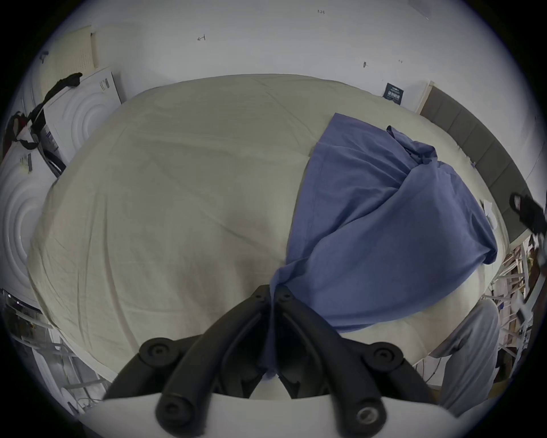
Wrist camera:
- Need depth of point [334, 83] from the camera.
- 61.5 cm
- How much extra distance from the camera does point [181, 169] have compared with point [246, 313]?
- 12.8 cm
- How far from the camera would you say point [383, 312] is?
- 12.6 cm
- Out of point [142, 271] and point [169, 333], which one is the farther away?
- Point [142, 271]
